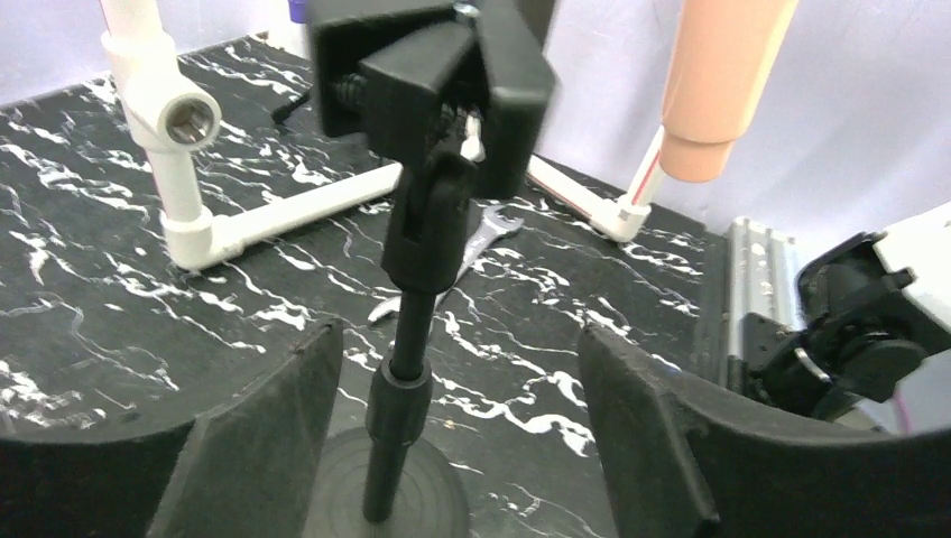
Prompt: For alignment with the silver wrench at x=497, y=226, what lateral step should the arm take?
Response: Roughly 3 cm right for the silver wrench at x=497, y=226.

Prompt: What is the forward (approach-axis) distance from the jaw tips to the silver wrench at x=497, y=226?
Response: Still 27 cm.

